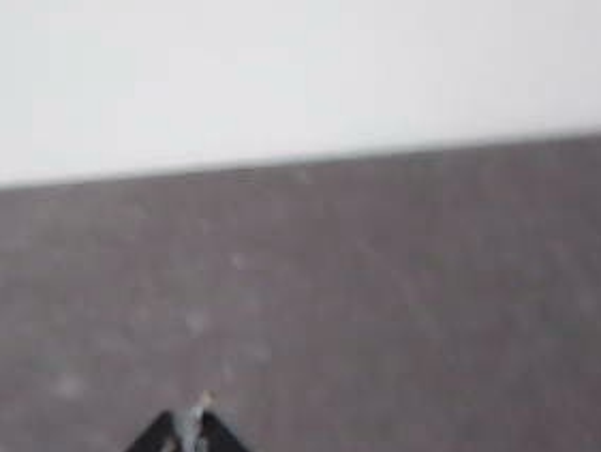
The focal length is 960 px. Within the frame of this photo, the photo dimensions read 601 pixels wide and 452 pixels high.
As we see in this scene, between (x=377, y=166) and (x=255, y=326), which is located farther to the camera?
(x=377, y=166)

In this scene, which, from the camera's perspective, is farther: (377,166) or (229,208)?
(377,166)

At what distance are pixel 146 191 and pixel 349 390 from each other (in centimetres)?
34.0

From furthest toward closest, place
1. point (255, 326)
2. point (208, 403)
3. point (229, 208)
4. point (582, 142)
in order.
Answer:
point (582, 142)
point (229, 208)
point (255, 326)
point (208, 403)

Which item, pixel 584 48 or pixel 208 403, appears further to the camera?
pixel 584 48

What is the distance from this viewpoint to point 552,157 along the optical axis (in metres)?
0.73

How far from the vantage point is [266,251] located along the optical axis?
0.63 meters

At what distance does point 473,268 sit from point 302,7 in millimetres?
269

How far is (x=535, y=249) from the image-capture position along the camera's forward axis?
23.30 inches

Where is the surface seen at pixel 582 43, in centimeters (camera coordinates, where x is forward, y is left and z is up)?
(74.6, -20.5, 13.3)

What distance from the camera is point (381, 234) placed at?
2.083ft

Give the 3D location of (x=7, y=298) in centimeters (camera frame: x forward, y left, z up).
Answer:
(60.0, 18.7, -4.7)

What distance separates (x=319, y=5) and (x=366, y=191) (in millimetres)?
148

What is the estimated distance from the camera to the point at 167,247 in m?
0.65

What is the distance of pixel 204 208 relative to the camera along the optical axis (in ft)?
2.32

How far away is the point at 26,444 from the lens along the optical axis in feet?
1.48

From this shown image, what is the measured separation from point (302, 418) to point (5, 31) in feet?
1.49

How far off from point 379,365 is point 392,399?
0.03 meters

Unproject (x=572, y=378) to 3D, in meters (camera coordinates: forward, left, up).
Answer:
(0.462, -0.124, -0.070)

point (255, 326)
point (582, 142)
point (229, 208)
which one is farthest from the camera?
point (582, 142)

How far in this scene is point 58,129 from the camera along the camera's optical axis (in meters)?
0.79

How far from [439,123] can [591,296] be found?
27.5 cm

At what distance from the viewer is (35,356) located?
528 millimetres
